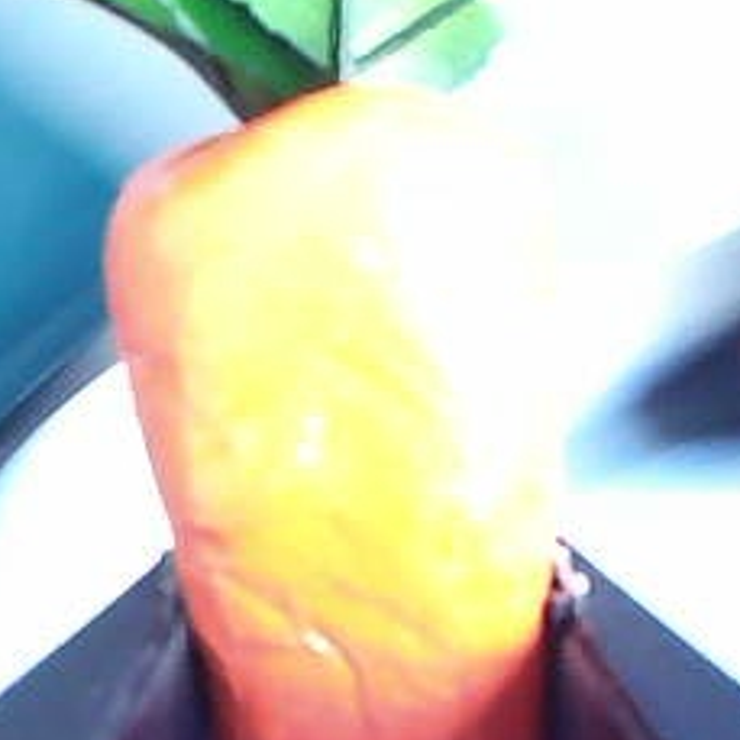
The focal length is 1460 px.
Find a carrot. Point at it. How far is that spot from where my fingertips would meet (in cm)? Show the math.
Where the fingertips would meet: pixel (385, 642), depth ≈ 12.3 cm
Carrot: pixel (334, 483), depth ≈ 10.9 cm
Ahead = object depth − fingertip depth = 10.9 − 12.3 = -1.4 cm
Right of the fingertips ≈ -0.4 cm
Down from the fingertips ≈ -1.5 cm
Distance = √(ahead² + right² + down²) = √((-1.4)² + (-0.4)² + (-1.5)²) = 2.1 cm
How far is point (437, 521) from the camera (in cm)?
11.0
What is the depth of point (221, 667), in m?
0.115
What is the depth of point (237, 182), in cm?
11.1
